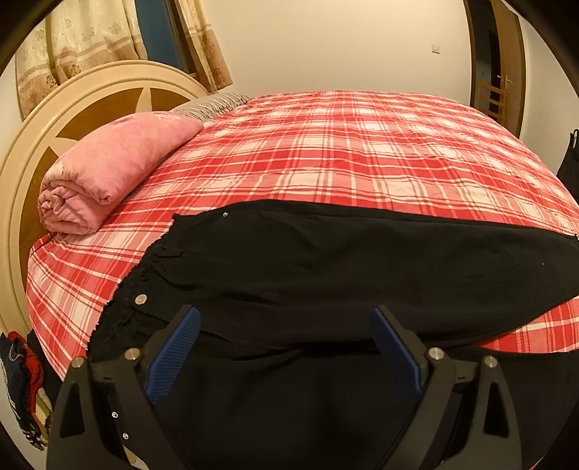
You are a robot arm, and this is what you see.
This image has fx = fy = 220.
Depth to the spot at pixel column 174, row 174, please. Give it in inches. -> 20in.
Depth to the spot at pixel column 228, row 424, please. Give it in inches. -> 5in.
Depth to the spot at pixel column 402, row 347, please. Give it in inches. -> 3in.
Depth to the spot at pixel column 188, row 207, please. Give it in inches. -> 15in.
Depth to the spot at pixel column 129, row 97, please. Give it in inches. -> 29in.
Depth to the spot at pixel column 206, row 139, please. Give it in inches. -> 25in.
